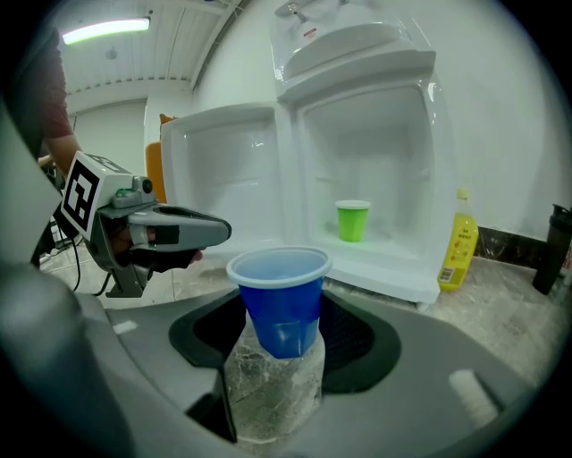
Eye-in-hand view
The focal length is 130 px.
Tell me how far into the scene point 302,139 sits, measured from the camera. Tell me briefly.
Seen from the camera, point 302,139 lies at a depth of 262 millimetres.
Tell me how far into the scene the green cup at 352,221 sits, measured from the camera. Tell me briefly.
Seen from the camera, the green cup at 352,221 lies at a depth of 256 millimetres.
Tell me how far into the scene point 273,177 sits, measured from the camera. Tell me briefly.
Seen from the camera, point 273,177 lies at a depth of 300 millimetres.
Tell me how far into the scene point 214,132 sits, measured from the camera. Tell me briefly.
Seen from the camera, point 214,132 lies at a depth of 266 millimetres.
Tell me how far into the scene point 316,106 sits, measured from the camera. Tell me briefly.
Seen from the camera, point 316,106 lies at a depth of 225 millimetres.
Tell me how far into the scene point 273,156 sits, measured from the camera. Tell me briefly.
Seen from the camera, point 273,156 lies at a depth of 285 millimetres.
